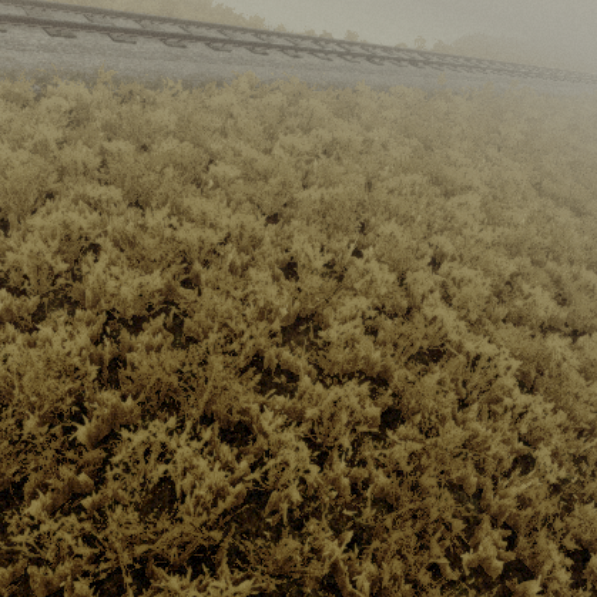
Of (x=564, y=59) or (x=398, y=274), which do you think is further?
(x=564, y=59)

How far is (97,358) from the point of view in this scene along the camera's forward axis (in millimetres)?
4498

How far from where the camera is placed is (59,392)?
3.77 meters

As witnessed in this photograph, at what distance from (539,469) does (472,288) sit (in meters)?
2.14

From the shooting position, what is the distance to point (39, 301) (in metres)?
4.93

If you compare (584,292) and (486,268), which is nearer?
(486,268)

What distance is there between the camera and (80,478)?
11.7 feet

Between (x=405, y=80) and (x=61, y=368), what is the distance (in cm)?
1446

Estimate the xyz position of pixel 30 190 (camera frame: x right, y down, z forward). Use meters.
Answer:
(-3.17, -1.34, 5.73)

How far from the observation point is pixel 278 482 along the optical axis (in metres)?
3.94

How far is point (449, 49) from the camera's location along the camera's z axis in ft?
78.7

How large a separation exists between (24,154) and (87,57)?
4559mm

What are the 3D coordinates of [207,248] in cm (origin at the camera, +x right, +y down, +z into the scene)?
(-108, -64, 564)

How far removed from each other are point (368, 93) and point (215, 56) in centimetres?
430

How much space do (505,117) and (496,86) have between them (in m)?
4.97

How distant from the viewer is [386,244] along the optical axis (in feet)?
21.1

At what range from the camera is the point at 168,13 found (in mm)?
14046

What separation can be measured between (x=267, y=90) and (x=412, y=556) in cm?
975

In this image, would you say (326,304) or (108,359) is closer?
(108,359)

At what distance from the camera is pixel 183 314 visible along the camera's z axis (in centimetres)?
528

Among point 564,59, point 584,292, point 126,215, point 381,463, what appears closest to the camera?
point 381,463

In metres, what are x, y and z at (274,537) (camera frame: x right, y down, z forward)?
(-0.15, 1.77, 3.75)

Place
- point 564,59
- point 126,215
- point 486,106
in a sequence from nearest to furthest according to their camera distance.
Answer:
point 126,215 < point 486,106 < point 564,59
